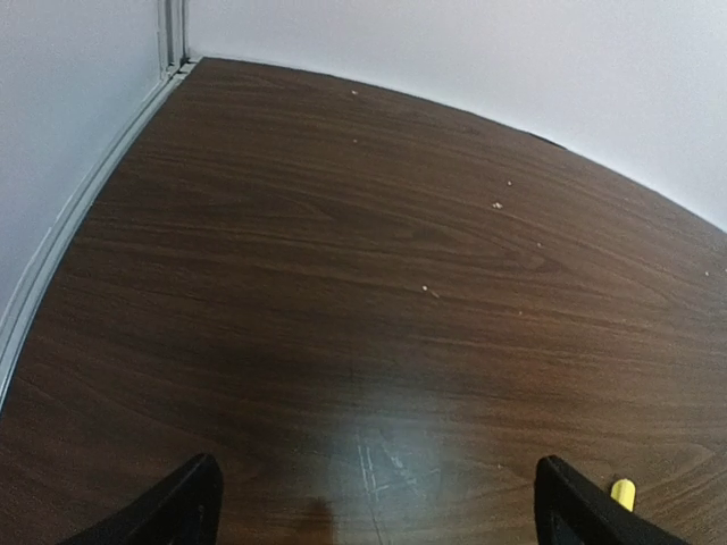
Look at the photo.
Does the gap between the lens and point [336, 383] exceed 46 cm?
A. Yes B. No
B. No

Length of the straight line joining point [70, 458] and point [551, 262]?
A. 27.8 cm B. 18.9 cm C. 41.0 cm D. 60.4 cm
C. 41.0 cm

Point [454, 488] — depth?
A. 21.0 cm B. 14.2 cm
A. 21.0 cm

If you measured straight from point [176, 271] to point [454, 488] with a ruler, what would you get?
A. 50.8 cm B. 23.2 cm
B. 23.2 cm

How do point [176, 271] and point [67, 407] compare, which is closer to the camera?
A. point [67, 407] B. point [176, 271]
A. point [67, 407]

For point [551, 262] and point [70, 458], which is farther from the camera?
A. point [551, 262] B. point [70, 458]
A. point [551, 262]

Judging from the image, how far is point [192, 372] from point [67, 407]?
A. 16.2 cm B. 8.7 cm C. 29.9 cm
B. 8.7 cm

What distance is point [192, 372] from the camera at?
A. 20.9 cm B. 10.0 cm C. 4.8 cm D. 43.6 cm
A. 20.9 cm

